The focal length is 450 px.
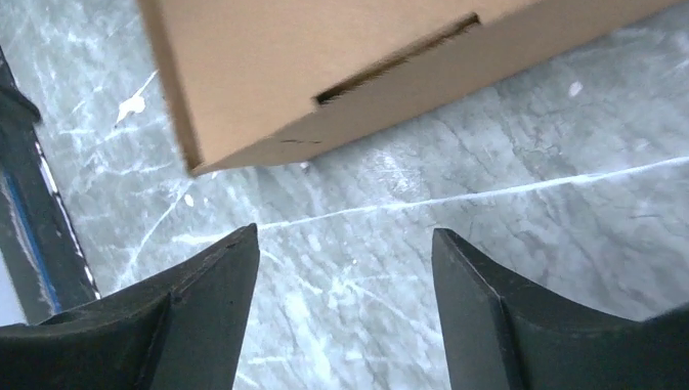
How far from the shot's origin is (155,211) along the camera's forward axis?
11.99 inches

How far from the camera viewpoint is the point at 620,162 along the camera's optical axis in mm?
158

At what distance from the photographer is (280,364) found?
0.257m

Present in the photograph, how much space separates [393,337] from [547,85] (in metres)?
0.133

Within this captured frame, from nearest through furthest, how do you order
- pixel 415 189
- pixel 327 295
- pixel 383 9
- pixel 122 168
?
pixel 383 9 < pixel 415 189 < pixel 327 295 < pixel 122 168

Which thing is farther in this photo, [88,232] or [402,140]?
[88,232]

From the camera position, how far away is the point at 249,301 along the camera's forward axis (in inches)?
5.54

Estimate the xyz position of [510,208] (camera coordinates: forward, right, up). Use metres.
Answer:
(0.180, 0.068, -0.005)

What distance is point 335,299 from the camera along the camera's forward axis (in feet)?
0.761

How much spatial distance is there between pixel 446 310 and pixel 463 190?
78 millimetres

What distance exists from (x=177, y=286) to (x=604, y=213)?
0.490ft

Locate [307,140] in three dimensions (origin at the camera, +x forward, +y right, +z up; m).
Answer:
(0.189, -0.015, 0.023)

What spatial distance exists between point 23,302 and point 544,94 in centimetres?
46.5

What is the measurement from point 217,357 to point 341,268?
0.122 metres

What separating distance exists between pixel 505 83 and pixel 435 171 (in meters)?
0.047

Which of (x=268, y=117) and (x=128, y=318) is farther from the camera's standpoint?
(x=268, y=117)

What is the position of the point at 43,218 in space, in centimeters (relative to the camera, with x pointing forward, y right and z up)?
(38.5, -25.5, -2.0)

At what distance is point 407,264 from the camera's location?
0.208 m

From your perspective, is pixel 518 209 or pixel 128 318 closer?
pixel 128 318

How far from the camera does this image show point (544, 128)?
0.558ft

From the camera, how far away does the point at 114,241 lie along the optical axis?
0.334 m

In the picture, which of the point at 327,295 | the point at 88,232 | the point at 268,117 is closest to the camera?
the point at 268,117

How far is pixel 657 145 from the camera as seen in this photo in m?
0.151
